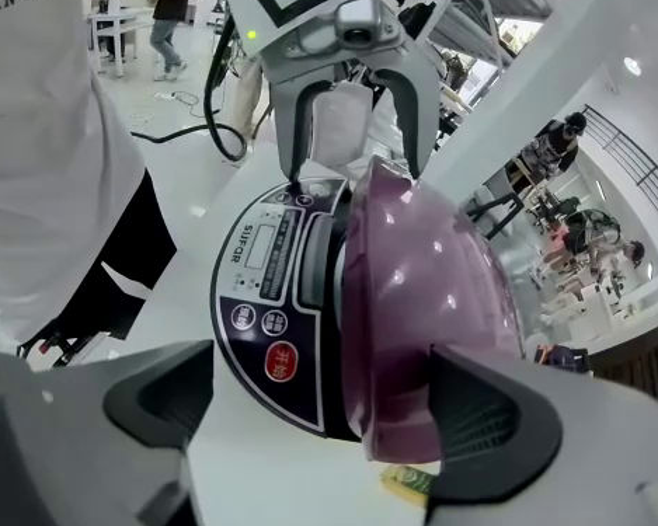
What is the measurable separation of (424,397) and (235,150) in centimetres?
181.3

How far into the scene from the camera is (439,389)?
2.80 inches

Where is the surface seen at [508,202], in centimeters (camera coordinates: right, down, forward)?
(104.1, -32.3, 97.7)

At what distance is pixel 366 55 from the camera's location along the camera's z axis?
0.102 meters

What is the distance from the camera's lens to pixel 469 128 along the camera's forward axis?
84.7 centimetres

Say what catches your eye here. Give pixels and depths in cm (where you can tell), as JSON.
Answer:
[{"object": "panel", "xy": [271, 296], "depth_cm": 13.2}, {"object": "lid", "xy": [423, 296]}]

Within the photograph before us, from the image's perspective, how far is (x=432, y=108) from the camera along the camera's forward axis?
0.403 ft

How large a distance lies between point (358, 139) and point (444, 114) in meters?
1.814

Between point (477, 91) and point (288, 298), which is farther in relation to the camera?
point (477, 91)

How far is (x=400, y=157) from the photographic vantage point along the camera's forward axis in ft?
4.216

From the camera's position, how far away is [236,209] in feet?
1.293

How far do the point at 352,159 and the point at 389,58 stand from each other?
3.387 ft

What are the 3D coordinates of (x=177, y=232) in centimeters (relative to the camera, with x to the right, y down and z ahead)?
(-88.0, -16.6, 104.4)

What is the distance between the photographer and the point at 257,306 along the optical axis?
5.07 inches

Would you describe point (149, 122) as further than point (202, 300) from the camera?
Yes

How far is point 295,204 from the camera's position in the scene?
17.6cm

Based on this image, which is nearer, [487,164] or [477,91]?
[487,164]

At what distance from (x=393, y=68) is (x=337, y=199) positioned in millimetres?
116
